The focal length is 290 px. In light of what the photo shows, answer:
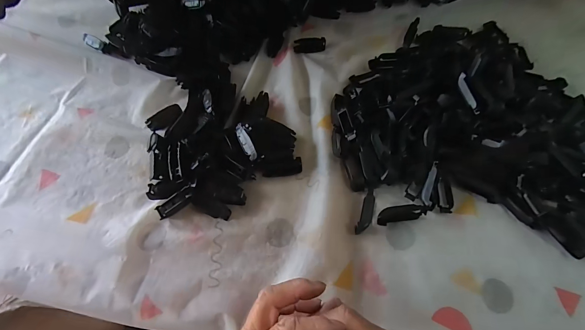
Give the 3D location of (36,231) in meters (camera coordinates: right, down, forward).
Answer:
(-0.293, 0.076, 0.335)

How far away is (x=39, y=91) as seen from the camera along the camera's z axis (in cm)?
42.5

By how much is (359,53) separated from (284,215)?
27.7 centimetres

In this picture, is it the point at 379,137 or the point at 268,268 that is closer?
the point at 268,268

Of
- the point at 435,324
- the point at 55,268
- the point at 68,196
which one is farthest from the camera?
the point at 68,196

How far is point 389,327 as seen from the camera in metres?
0.287

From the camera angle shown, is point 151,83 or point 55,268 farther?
point 151,83

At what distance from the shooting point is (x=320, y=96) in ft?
1.345

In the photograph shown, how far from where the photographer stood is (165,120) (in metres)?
0.396

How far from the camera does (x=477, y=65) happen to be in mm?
372

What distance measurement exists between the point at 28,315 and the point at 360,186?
465 millimetres

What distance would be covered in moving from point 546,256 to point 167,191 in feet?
1.391

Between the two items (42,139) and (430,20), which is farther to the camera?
(430,20)

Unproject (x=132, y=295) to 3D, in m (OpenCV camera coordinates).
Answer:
(-0.167, 0.136, 0.304)

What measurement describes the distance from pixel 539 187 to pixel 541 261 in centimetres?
8.6

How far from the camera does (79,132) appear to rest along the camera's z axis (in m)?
0.391

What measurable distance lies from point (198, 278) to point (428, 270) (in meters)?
0.246

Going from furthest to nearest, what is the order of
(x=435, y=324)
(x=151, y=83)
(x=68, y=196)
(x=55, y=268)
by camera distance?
(x=151, y=83) > (x=68, y=196) > (x=55, y=268) > (x=435, y=324)

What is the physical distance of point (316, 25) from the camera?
0.481 metres

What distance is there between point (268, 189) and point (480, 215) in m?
0.248

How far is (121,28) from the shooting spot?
47.1cm

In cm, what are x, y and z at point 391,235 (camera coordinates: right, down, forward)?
(11.2, 8.0, 33.1)

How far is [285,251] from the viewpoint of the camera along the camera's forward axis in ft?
1.074
